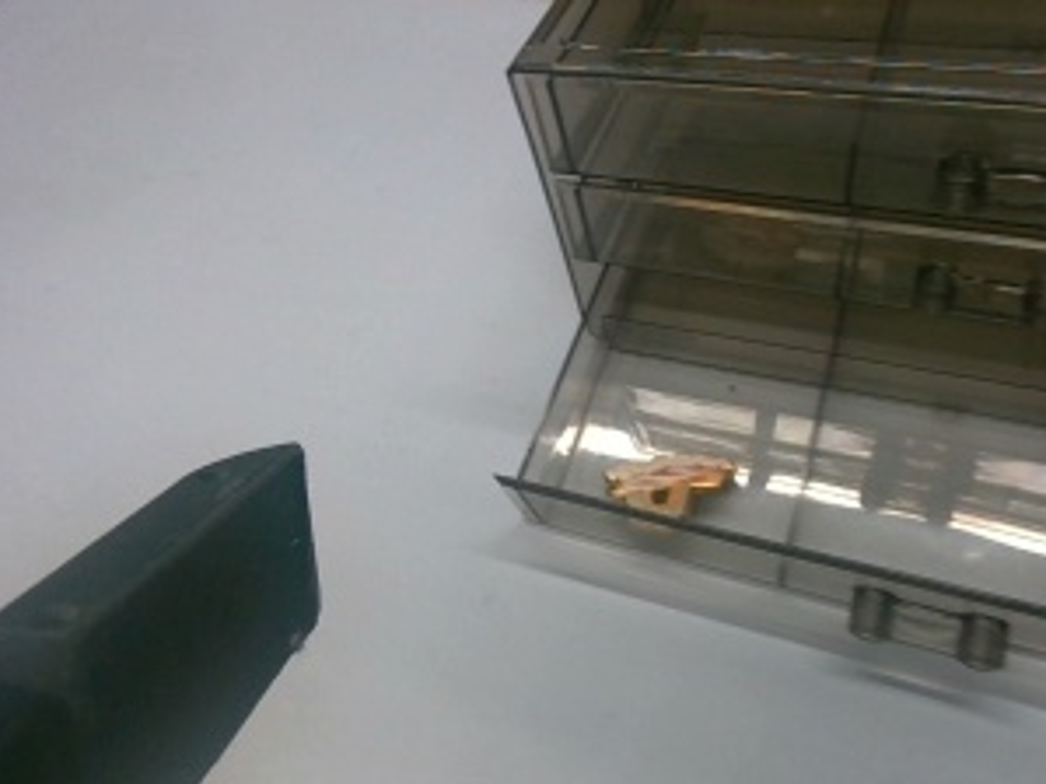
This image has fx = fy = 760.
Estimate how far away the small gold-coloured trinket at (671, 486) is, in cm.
21.8
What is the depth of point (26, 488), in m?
0.27
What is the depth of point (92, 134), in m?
0.39
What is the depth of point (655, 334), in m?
0.26
